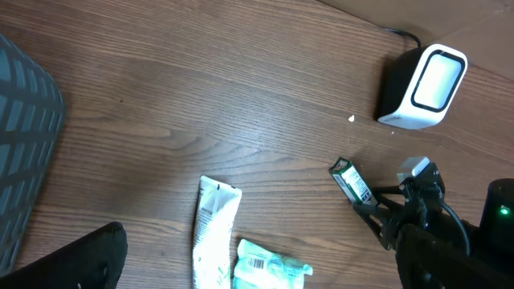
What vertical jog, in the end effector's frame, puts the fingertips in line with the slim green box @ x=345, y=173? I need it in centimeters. 14.7 cm down
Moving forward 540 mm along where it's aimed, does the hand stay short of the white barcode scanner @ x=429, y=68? No
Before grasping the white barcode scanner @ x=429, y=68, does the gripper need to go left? No
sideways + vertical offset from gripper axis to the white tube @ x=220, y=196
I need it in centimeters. 4.9 cm left; 13.4 cm down
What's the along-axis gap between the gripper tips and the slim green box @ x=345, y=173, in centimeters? 27.6 cm
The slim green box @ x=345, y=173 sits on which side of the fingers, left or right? Right
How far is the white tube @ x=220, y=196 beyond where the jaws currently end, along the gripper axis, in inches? 8.0 in
